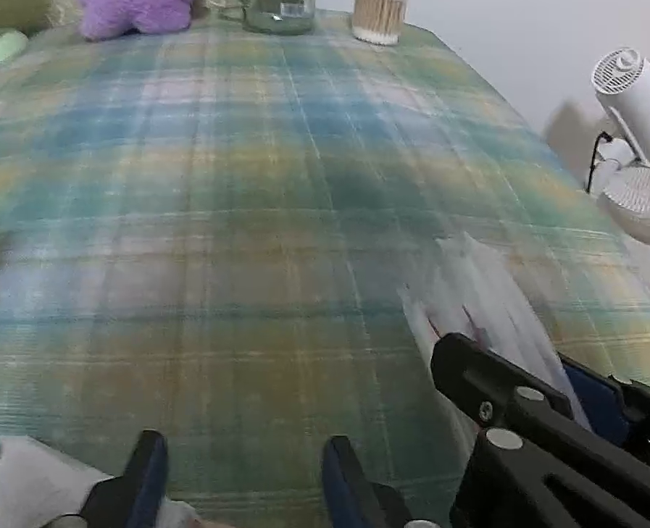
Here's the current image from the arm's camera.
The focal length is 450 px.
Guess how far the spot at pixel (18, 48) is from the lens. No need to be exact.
38 centimetres.
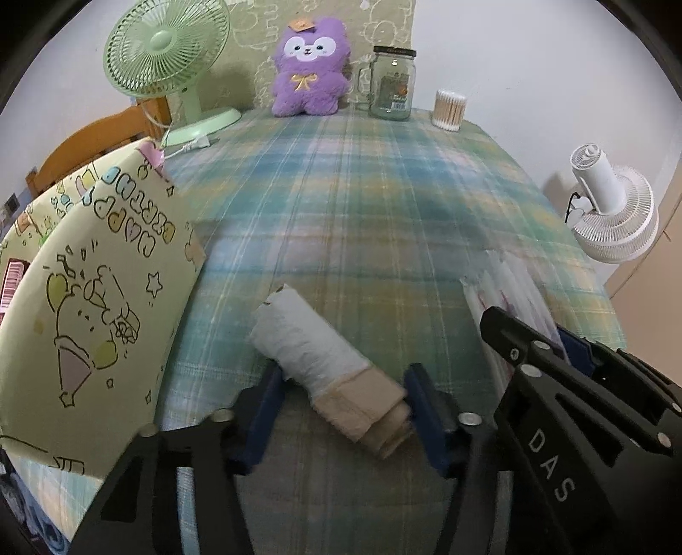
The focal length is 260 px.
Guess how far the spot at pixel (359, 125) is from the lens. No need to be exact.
34 centimetres.
